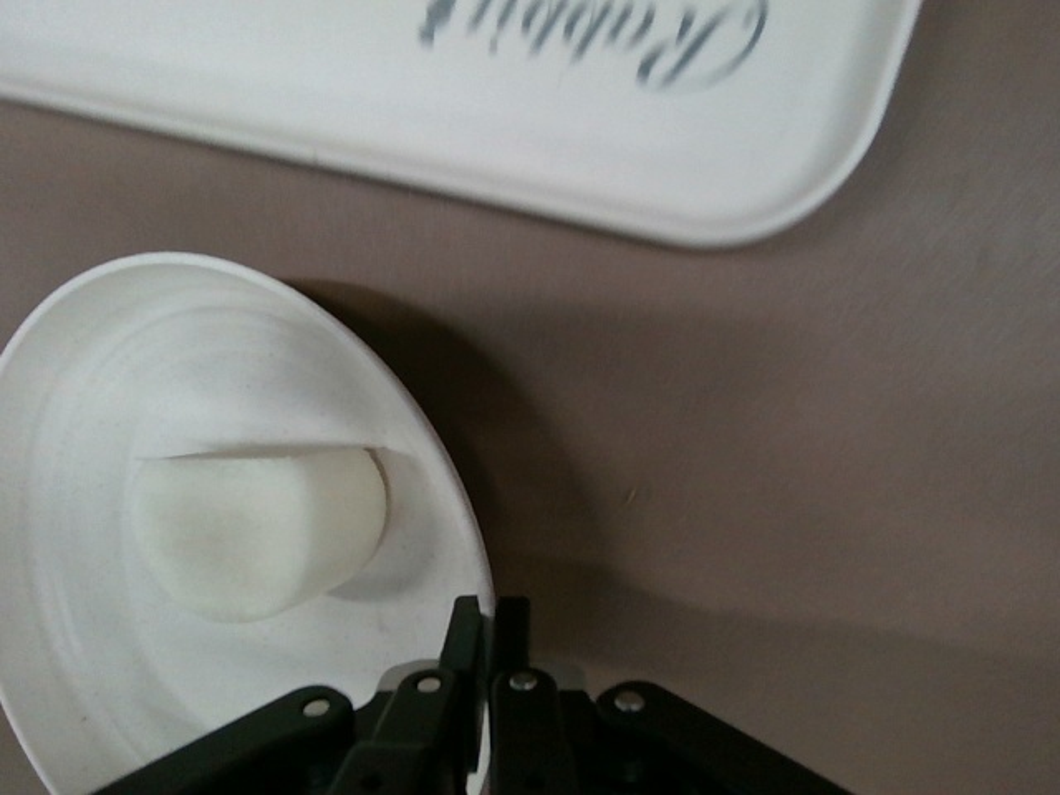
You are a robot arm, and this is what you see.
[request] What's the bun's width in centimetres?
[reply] 4.0
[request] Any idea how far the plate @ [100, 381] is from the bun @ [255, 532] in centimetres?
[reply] 8.3
